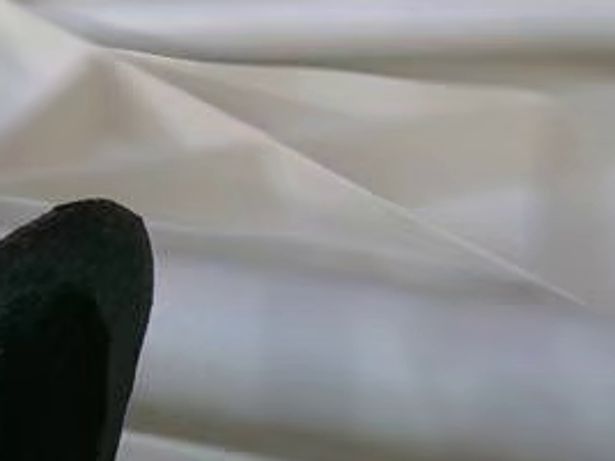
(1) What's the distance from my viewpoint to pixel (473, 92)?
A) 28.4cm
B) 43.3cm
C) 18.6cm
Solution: A
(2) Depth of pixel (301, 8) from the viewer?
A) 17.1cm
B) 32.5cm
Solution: B
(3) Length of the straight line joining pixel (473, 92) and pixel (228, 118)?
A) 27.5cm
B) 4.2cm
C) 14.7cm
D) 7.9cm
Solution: D
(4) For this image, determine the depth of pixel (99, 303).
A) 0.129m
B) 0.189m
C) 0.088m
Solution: C
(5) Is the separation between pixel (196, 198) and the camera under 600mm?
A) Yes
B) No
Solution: A
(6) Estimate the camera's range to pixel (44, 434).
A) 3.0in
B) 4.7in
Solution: A
